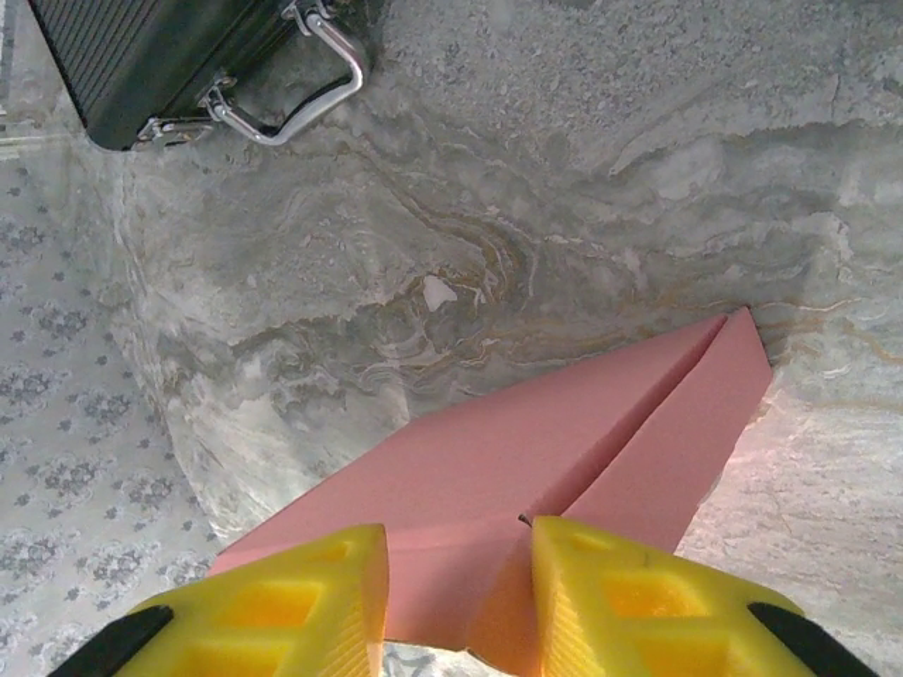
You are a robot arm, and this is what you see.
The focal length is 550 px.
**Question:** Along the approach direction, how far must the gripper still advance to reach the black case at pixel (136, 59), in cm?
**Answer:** 22.9 cm

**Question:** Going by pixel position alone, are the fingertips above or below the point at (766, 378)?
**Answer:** below

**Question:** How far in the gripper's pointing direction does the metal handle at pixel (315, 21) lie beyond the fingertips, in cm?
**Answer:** 19.4 cm

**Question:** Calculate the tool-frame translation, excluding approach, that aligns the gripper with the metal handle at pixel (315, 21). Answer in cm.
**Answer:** 5.8 cm left and 9.5 cm up

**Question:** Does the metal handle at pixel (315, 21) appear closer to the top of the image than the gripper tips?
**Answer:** yes

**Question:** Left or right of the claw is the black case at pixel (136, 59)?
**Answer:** left

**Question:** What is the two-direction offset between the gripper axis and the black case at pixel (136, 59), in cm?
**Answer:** 15.5 cm left and 8.2 cm up

